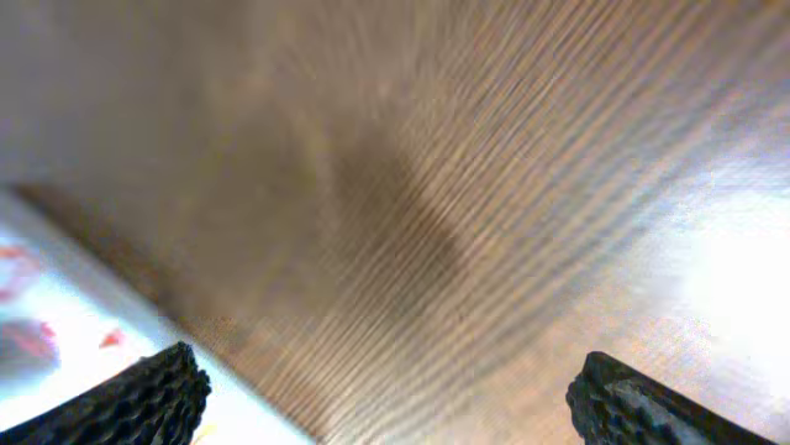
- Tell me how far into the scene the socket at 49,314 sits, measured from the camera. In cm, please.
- 16.0 cm
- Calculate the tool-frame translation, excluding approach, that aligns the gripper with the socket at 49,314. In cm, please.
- 13.8 cm to the left; 3.0 cm down
